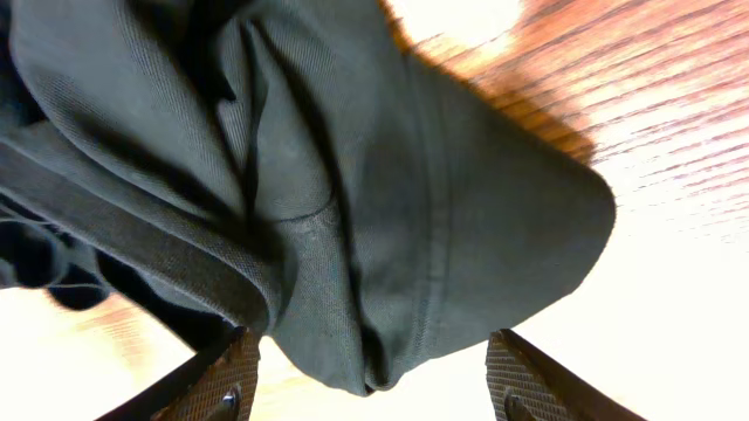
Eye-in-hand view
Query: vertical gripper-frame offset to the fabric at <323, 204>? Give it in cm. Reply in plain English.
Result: Looking through the wrist camera, the vertical separation between the gripper's forward line and the fabric at <323, 204> is 1.5 cm up.
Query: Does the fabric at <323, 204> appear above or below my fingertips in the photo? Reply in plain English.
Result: In the photo, the fabric at <323, 204> is above the fingertips.
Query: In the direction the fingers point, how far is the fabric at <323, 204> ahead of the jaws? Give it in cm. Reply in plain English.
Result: Along where the gripper points, the separation between its tips and the fabric at <323, 204> is 5.6 cm.
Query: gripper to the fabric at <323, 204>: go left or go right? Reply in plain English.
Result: Relative to the end effector, the fabric at <323, 204> falls on the left.
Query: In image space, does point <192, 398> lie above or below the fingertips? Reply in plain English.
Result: In the frame, point <192, 398> is below the fingertips.
